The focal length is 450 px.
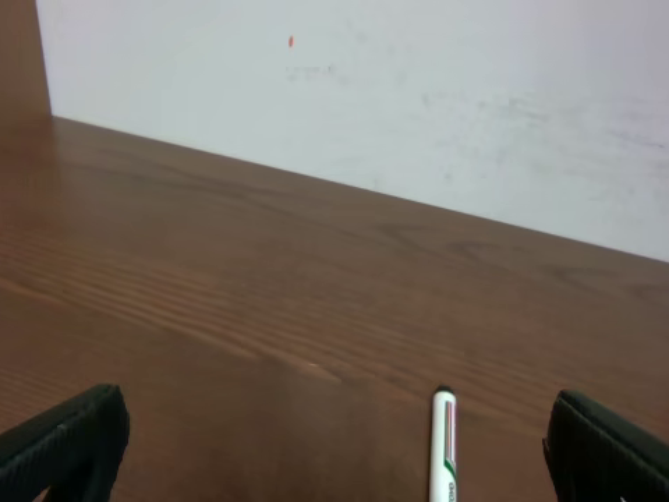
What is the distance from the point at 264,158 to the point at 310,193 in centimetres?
10.1

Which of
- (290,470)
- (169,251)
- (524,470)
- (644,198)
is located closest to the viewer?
(290,470)

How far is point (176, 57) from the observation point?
1.947 feet

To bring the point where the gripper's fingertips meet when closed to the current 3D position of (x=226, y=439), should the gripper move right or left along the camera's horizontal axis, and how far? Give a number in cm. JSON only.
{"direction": "left", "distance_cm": 6.4}

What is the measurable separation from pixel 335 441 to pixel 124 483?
0.120 meters

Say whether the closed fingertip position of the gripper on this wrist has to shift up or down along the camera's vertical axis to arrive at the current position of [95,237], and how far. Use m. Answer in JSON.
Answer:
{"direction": "up", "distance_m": 0.046}

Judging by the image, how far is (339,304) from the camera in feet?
1.312

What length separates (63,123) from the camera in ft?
2.131

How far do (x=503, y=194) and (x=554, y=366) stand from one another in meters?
0.273

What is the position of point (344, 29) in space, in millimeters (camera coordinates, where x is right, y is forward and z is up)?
(12, 538, 263)

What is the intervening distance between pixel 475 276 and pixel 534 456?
8.33 inches

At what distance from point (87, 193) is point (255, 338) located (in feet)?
0.936

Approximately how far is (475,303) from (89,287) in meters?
0.343

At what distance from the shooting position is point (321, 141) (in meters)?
0.606

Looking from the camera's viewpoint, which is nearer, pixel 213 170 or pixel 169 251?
pixel 169 251

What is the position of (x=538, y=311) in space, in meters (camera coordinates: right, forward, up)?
(0.200, 0.442, -0.059)

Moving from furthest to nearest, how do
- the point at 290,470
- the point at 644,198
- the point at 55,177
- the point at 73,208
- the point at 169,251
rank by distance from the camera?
the point at 644,198
the point at 55,177
the point at 73,208
the point at 169,251
the point at 290,470

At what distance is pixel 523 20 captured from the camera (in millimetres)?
496

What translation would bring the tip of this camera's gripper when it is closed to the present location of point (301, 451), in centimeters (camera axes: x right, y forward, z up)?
(-1.9, 17.7, -8.7)

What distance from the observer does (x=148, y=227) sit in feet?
1.482

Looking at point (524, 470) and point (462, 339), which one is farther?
point (462, 339)

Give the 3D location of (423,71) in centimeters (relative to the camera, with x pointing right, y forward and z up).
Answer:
(10.6, 54.1, 21.5)

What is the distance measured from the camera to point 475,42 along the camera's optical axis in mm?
515

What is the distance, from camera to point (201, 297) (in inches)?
14.80

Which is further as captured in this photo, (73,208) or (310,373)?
(73,208)

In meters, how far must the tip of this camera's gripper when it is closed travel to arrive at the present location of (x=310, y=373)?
0.239

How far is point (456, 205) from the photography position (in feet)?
1.997
